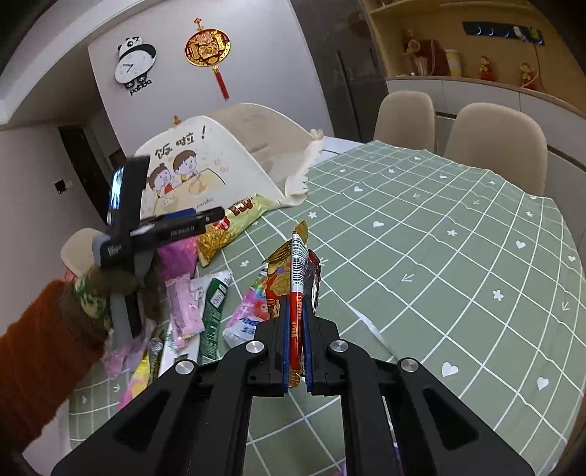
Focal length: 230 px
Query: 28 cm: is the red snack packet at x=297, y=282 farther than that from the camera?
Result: No
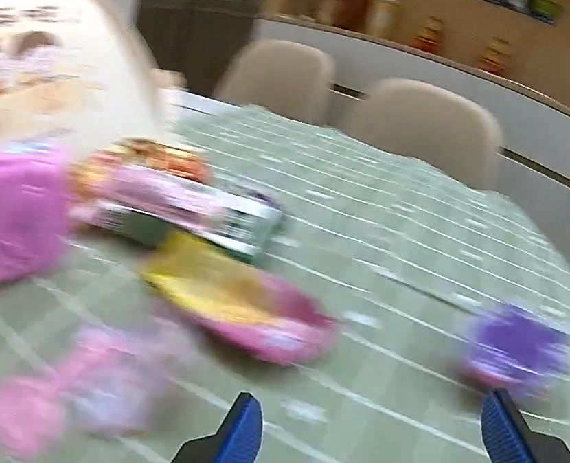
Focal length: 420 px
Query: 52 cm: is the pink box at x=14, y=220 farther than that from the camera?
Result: No
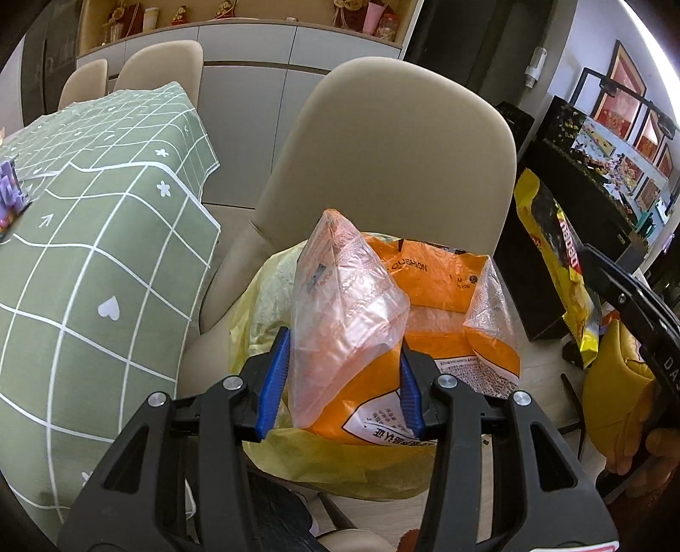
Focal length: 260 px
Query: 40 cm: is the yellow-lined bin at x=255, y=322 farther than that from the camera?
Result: No
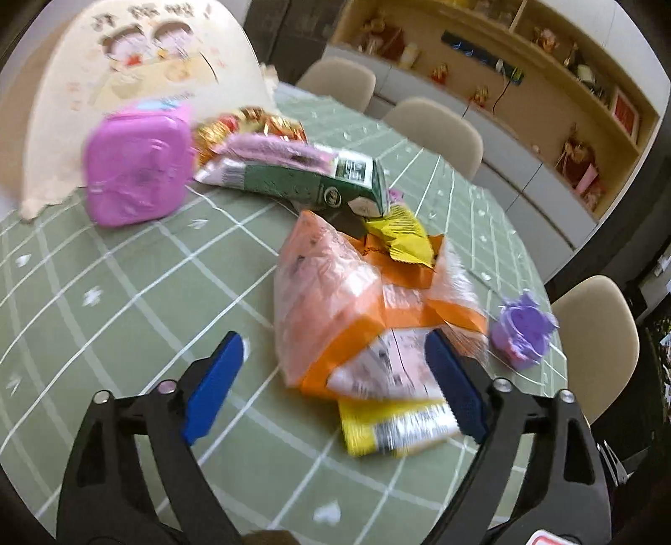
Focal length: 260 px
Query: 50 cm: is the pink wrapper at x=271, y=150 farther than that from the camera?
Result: No
